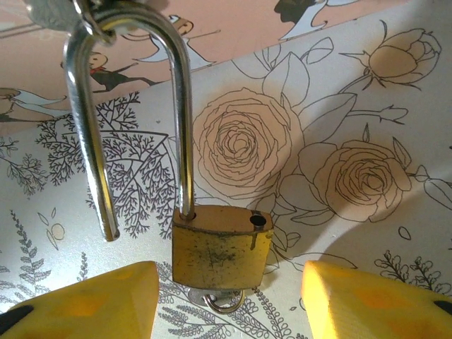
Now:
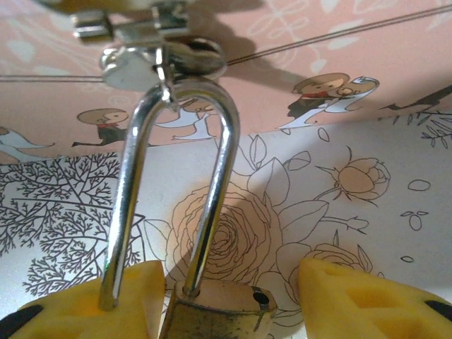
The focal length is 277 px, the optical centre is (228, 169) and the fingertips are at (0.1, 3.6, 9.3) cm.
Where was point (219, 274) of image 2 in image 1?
[242, 180]
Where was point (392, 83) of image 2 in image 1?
out of view
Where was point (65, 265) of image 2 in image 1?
[112, 184]
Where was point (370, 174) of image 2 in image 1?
[412, 51]
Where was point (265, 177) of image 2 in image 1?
[281, 76]
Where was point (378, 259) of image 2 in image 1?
[419, 151]
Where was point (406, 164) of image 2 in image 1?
out of view
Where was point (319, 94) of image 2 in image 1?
out of view
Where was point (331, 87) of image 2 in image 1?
out of view
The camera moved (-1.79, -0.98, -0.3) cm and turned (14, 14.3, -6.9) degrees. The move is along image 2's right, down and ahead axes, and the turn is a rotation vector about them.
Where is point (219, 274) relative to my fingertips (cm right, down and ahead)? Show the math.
Same point in image 1: (242, 180)
Lens distortion: small
With the camera's turn undone = (242, 180) rotated by (-14, -14.3, 6.9) degrees = (165, 248)
Parallax in x = 165 − 219 = -54 px
Pixels from centre = 165 − 228 = -63 px
Depth = (focal length × move right − pixels from centre × move ahead) ÷ parallax = (277 × (-1.79) − (-63) × (-0.3)) ÷ (-54) = (-495.83 − 18.9) ÷ (-54) = -514.73 ÷ (-54) = 9.5 cm
Right of the camera = (x − centre x) × depth ÷ focal length = (219 − 228) × 9.5 ÷ 277 = -0.3 cm
Down from the camera = (y − centre y) × depth ÷ focal length = (274 − 169) × 9.5 ÷ 277 = 3.6 cm
From the fingertips = (right, down, depth) − fingertips = (-0.3, 3.6, 9.5) − (0.1, 3.6, 9.3) = (-0.4, 0.0, 0.2) cm
Between the fingers? yes
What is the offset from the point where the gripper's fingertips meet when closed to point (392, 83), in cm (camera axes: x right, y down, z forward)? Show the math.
Same point in image 1: out of view, so can't triangulate
Depth ≈ 8.5 cm
Right of the camera = (x − centre x) × depth ÷ focal length = (392 − 228) × 8.5 ÷ 277 = 5.0 cm
Down from the camera = (y − centre y) × depth ÷ focal length = (83 − 169) × 8.5 ÷ 277 = -2.6 cm
From the fingertips = (right, down, depth) − fingertips = (5.0, -2.6, 8.5) − (0.1, 3.6, 9.3) = (4.9, -6.2, -0.8) cm
Between the fingers? no
